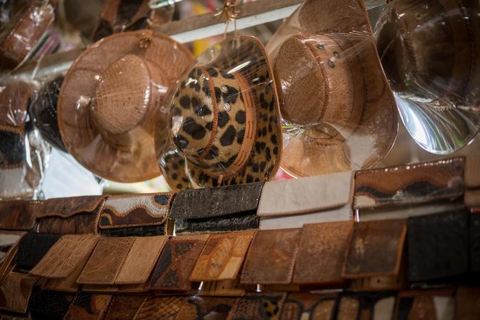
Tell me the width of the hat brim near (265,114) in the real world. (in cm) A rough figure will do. 31 cm
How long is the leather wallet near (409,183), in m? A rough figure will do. 0.19 m
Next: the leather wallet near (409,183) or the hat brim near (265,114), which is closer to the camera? the leather wallet
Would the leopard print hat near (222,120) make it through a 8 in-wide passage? nope
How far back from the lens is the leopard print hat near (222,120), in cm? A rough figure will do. 168 cm
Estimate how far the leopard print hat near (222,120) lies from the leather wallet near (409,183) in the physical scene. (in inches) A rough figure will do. 16 in
